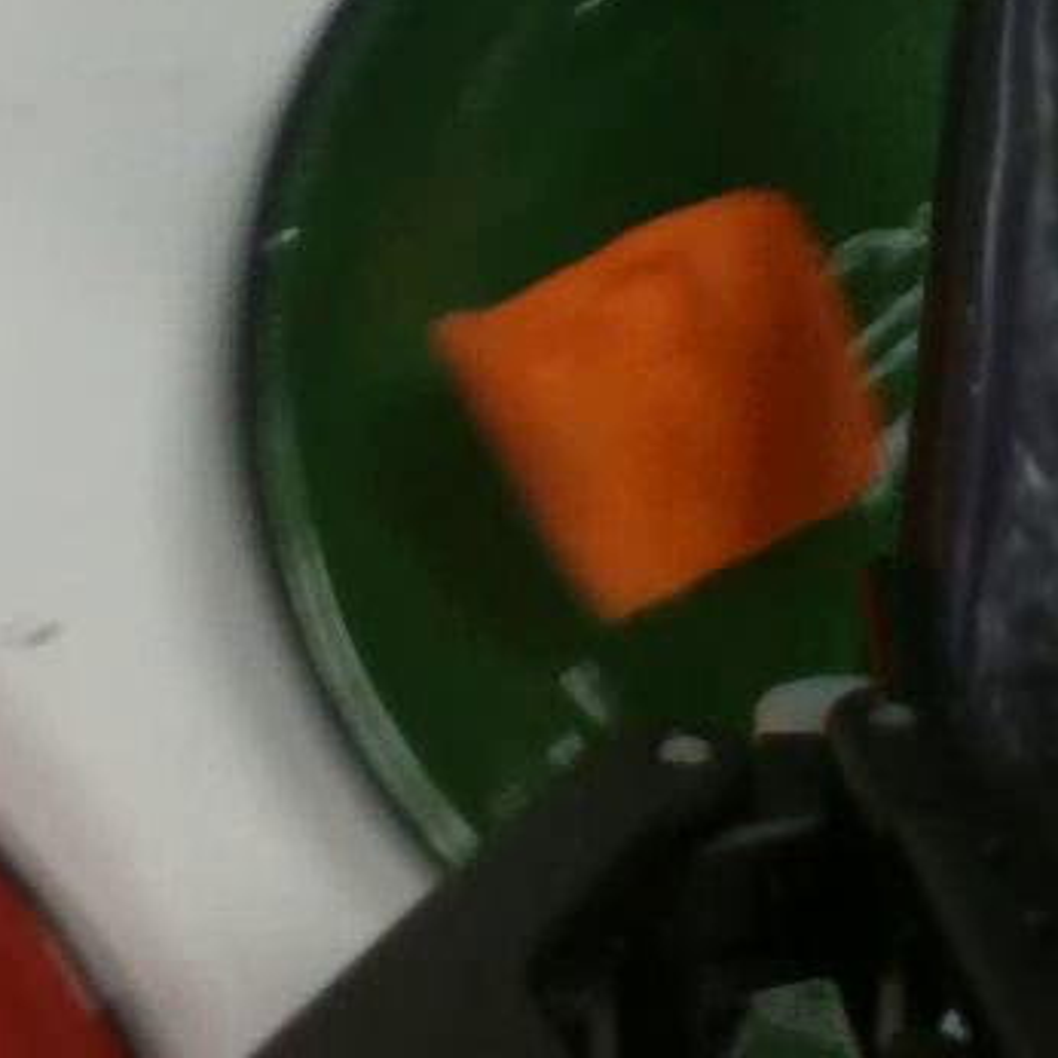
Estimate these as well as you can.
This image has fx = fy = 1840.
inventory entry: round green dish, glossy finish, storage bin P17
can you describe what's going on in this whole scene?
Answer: an orange block is sitting in a round, shiny green dish on a white surface. dark gripper parts cover the right side and the bottom, and a bit of something red with a curved edge shows in the bottom left corner. the picture is a little blurry.
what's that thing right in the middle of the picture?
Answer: an orange block
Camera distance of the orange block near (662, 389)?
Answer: 9.7 inches
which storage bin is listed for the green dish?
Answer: it's listed under storage bin P17.
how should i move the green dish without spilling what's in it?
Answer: keep it level and move it slowly so the thing inside doesn't slide around.
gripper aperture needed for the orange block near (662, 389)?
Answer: 2.0 inches
